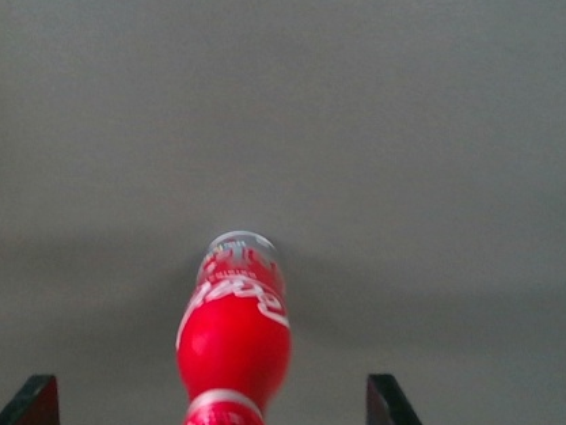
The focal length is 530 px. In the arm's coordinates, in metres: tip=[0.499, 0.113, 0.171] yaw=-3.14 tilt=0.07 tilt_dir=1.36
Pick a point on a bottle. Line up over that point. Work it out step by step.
Bottle: pixel (235, 333)
Going straight down, the gripper lands at: (215, 323)
Offset right in the image ≈ 0.007 m
Offset up in the image ≈ -0.002 m
Image right, in the arm's axes = (cos(yaw), sin(yaw)) = (cos(-3.14), sin(-3.14)) = (-1.000, -0.002)
Image up, in the arm's axes = (-sin(yaw), cos(yaw)) = (0.002, -1.000)
Move = offset right × image right + offset up × image up = 0.007 × (-1.000, -0.002) + (-0.002) × (0.002, -1.000) = (-0.007, 0.002) m
Target = tip + move = (0.499, 0.113) + (-0.007, 0.002) = (0.492, 0.115) m
Length of the move = √((-0.007)² + 0.002²) = 0.007 m
Already lined up (within 0.02 m)? 0.007 < 0.02, so yes
